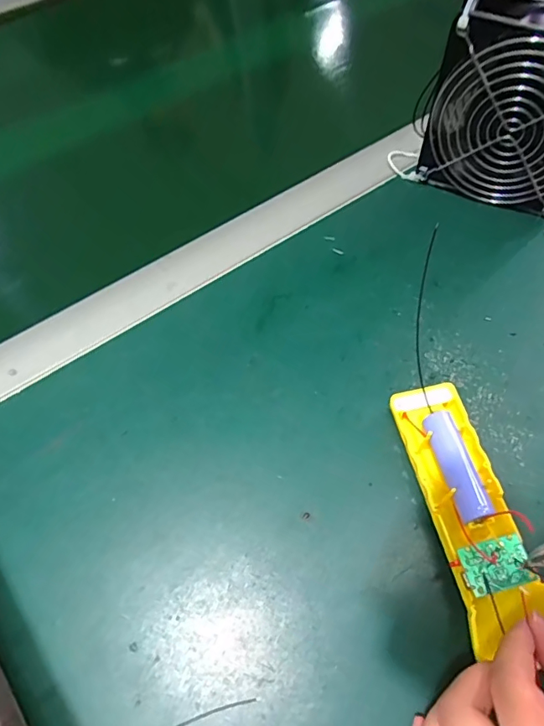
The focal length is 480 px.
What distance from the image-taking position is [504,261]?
36.3cm

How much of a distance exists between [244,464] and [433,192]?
0.921 ft

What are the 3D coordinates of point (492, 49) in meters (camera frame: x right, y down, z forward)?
(0.140, -0.195, 0.308)

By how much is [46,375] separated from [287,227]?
8.32 inches

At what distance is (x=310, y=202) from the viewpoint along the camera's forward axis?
412mm

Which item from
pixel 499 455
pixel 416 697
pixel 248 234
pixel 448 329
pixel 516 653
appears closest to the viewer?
pixel 516 653

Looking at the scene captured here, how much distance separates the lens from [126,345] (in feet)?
1.136

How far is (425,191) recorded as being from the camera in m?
0.408

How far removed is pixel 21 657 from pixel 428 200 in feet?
1.379

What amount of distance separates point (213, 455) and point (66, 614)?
0.115m

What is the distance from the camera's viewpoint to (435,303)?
34.6 cm

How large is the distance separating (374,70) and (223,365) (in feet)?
3.476

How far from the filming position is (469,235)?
0.384 m

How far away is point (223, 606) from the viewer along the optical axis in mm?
253

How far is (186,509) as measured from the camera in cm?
28.4

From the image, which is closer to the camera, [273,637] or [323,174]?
[273,637]

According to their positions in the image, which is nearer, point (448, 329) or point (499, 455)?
point (499, 455)

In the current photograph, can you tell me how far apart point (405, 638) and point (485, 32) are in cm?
36.3

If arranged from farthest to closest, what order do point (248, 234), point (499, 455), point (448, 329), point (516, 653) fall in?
1. point (248, 234)
2. point (448, 329)
3. point (499, 455)
4. point (516, 653)

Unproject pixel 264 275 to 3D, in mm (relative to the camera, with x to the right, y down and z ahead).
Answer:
(-4, -64, 369)

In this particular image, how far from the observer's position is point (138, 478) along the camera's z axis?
0.974 ft

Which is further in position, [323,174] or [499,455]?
[323,174]

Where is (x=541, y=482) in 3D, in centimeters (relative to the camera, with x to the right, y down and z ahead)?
(16.6, 7.4, 27.1)
